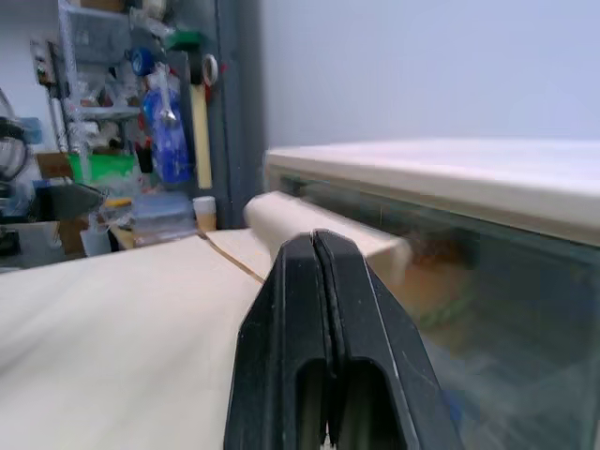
(1) From the camera's viewpoint, is the point at (354, 250) closer in than the point at (198, 78)? Reply YES or NO.
Solution: YES.
(2) Is the distance from the camera to the point at (186, 64) smaller than the distance from the camera to the point at (269, 282)? Reply YES or NO.
Solution: NO.
(3) How far from the camera would you say the point at (237, 15) is?
Solution: 94.3 centimetres.
(4) How distant is the point at (237, 15) from the point at (43, 218)?
Solution: 85.2 centimetres.
